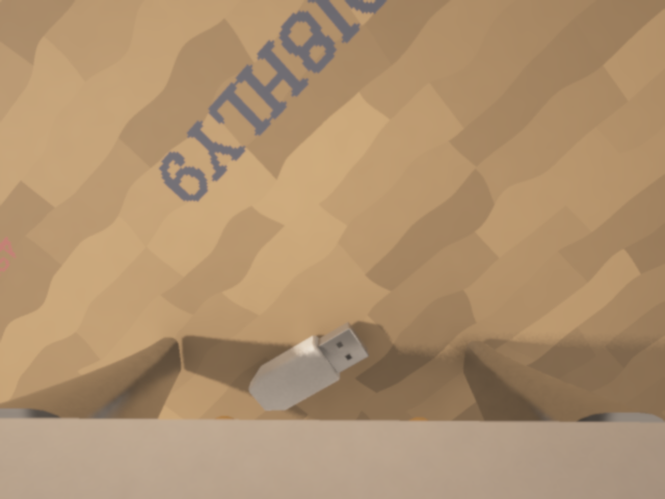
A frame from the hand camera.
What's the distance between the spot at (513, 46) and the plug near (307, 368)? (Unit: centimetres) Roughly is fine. 11 cm
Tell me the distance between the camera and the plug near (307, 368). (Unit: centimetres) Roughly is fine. 11 cm
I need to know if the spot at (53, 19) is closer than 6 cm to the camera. No
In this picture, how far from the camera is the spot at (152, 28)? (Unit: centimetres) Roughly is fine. 9 cm
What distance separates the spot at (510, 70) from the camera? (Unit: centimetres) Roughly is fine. 10 cm
